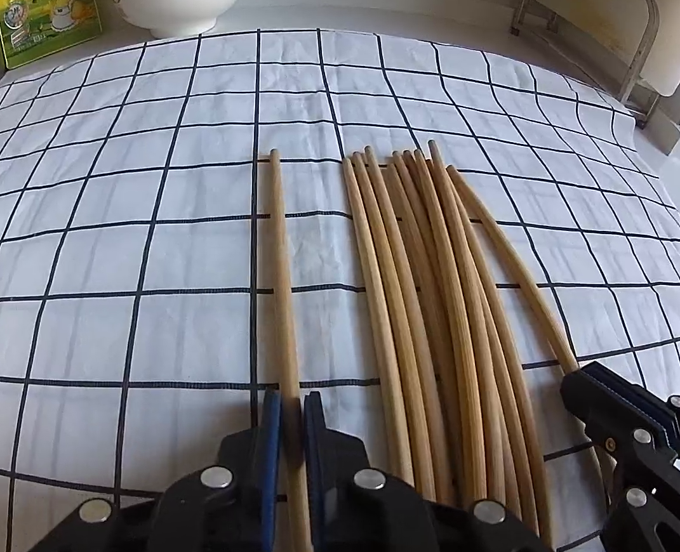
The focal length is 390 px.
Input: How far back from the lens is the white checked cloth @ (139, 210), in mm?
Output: 164
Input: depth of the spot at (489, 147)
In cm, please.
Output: 23.0
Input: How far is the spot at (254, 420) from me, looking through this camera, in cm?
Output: 11.9
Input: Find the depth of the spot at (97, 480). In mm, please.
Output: 97
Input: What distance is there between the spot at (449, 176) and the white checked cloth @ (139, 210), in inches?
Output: 6.2
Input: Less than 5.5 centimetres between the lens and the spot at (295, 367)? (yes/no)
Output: no
